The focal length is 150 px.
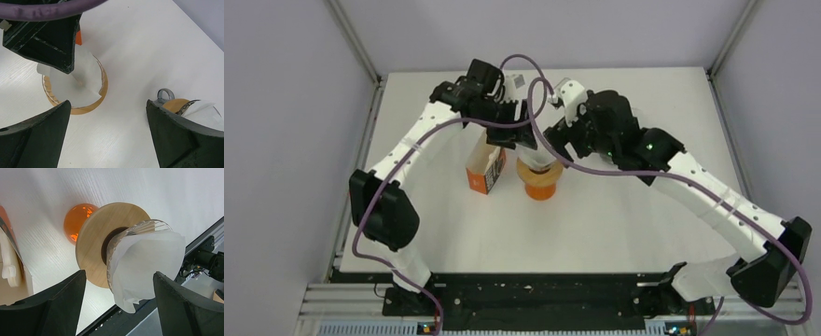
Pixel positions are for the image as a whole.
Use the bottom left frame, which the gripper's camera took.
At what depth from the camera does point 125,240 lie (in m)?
0.135

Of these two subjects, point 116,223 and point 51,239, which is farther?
point 51,239

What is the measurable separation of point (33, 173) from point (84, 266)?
18.0cm

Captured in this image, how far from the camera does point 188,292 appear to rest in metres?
0.091

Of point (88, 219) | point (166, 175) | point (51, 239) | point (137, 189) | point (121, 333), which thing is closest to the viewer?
point (88, 219)

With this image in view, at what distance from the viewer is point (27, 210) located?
26.1 cm

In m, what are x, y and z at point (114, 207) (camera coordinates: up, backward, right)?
(0.052, -0.182, 0.003)

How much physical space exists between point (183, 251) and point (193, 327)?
0.375 feet

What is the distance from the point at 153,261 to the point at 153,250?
0.044 feet

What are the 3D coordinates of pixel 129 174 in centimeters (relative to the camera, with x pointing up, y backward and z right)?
(16.6, -32.8, 3.8)

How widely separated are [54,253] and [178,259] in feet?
0.764

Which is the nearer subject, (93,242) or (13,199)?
(93,242)

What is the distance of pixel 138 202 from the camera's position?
36.2 centimetres

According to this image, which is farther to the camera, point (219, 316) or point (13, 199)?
point (13, 199)

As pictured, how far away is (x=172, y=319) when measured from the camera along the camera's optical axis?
0.093 metres

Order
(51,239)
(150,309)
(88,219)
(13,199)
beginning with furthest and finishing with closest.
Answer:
(150,309)
(51,239)
(13,199)
(88,219)

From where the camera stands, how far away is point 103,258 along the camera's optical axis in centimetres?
19.6

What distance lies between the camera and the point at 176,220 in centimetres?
44.7

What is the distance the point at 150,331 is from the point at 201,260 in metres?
0.325

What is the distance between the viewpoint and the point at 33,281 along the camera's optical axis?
304 mm

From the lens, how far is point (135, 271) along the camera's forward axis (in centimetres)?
17.5

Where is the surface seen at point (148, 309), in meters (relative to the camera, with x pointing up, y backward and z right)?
(-0.197, -0.515, 0.126)

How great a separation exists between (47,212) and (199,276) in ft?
2.000
